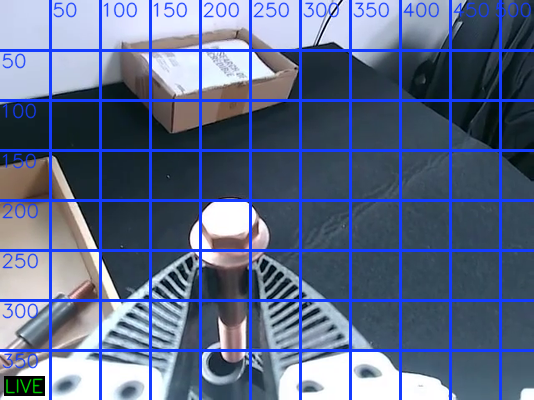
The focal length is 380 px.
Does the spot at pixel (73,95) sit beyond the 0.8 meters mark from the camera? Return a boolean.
false
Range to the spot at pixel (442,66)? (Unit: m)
The depth is 0.848 meters.
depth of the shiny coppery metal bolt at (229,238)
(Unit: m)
Approximately 0.105 meters.
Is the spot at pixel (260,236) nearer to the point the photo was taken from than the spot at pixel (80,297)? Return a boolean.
true
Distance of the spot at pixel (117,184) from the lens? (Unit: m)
Somewhere near 0.356 meters.
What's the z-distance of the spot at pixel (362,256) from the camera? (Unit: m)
It's 0.382 meters away.
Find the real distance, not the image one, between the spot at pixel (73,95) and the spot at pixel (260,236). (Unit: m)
It comes to 0.392 meters.
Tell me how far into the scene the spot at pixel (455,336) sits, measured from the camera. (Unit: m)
Its depth is about 0.345 meters.
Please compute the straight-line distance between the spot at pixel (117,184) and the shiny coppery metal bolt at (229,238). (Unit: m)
The distance is about 0.281 meters.
